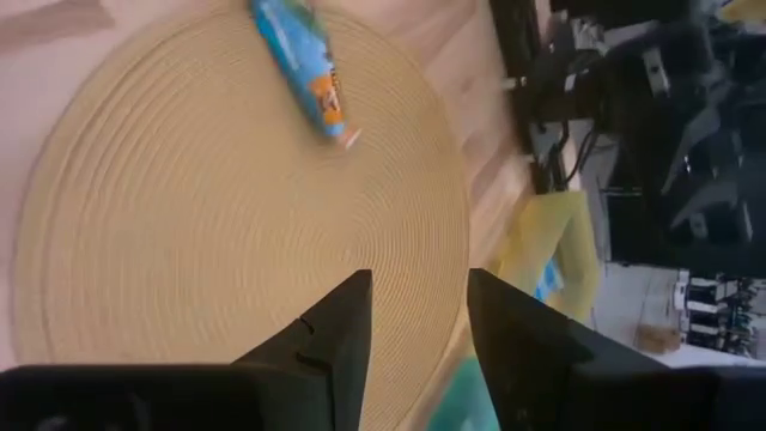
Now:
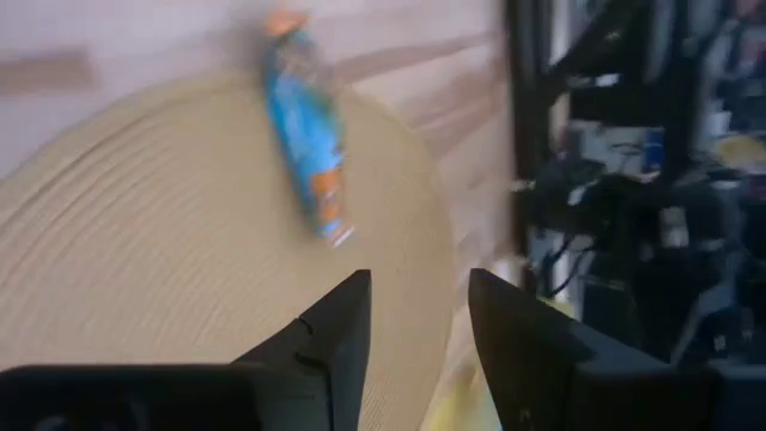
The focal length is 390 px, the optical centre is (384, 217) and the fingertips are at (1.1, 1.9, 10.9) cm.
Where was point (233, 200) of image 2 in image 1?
[247, 112]
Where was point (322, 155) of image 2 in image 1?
[316, 62]
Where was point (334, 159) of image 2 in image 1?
[327, 65]
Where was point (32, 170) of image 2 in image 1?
[78, 110]
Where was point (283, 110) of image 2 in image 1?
[273, 25]
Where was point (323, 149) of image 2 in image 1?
[315, 56]
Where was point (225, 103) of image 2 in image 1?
[222, 26]
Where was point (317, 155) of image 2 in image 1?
[311, 62]
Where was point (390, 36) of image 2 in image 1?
out of view
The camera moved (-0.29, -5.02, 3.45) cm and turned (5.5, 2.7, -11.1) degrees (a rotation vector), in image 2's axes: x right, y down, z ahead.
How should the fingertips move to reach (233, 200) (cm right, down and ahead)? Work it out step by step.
Match in image 1: (247, 112)
Lens distortion: small
Corrected for the turn = (247, 112) rotated by (-5.5, -2.7, 11.1) degrees = (249, 124)
Parallax in y = 124 - 200 = -76 px
Pixels from centre = 124 - 217 = -93 px
Depth = (focal length * move down - pixels from centre * move ahead) / parallax = (390 * (-5.02) - (-93) * 3.45) / (-76) = (-1957.8 - (-320.85)) / (-76) = -1636.95 / (-76) = 21.5 cm
Right of the camera = (x - centre x) * depth / focal length = (233 - 384) * 21.5 / 390 = -8.3 cm
Down from the camera = (y - centre y) * depth / focal length = (200 - 217) * 21.5 / 390 = -0.9 cm
Offset = (right, down, depth) - fingertips = (-8.3, -0.9, 21.5) - (1.1, 1.9, 10.9) = (-9.4, -2.8, 10.6) cm
Between the fingers? no
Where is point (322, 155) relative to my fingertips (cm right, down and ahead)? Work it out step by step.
Match in image 1: (316, 62)
Lens distortion: small
Corrected for the turn = (316, 62) rotated by (-5.5, -2.7, 11.1) degrees = (327, 91)
Parallax in y = 91 - 155 = -64 px
Pixels from centre = 91 - 217 = -126 px
Depth = (focal length * move down - pixels from centre * move ahead) / parallax = (390 * (-5.02) - (-126) * 3.45) / (-64) = (-1957.8 - (-434.7)) / (-64) = -1523.1 / (-64) = 23.8 cm
Right of the camera = (x - centre x) * depth / focal length = (322 - 384) * 23.8 / 390 = -3.8 cm
Down from the camera = (y - centre y) * depth / focal length = (155 - 217) * 23.8 / 390 = -3.8 cm
Offset = (right, down, depth) - fingertips = (-3.8, -3.8, 23.8) - (1.1, 1.9, 10.9) = (-4.9, -5.7, 12.9) cm
Between the fingers? no
